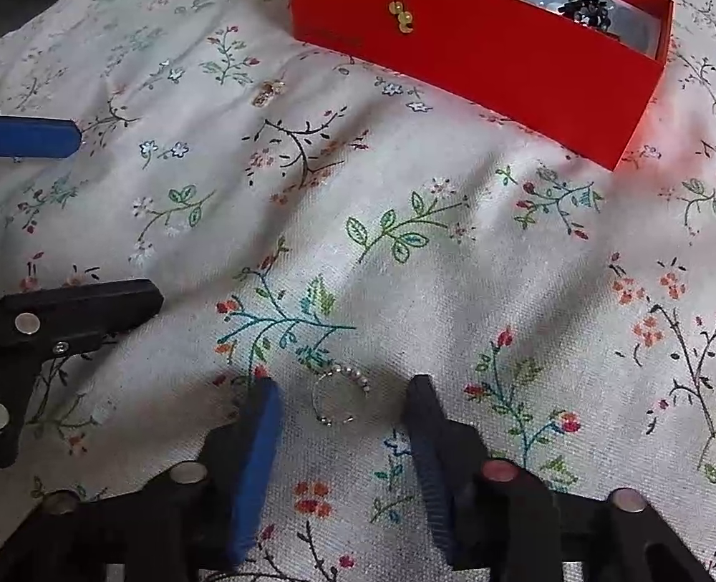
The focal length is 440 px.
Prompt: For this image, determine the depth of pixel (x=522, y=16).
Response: 134 mm

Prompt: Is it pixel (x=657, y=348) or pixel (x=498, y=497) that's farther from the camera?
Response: Pixel (x=657, y=348)

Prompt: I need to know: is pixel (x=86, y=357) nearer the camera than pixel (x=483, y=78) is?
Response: Yes

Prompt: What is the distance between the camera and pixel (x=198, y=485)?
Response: 72 mm

